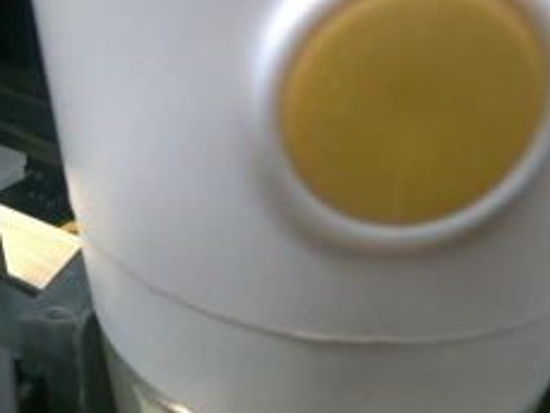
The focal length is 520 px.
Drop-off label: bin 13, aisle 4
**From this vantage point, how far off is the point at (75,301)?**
2.9 inches.

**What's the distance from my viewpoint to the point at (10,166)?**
73.0 inches.

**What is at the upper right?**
It is a round disc with a raised rim, set into the side of a larger object.

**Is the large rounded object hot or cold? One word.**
Unknown

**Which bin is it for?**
Bin 13

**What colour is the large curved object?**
White

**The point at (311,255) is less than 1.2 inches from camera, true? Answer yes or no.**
No.

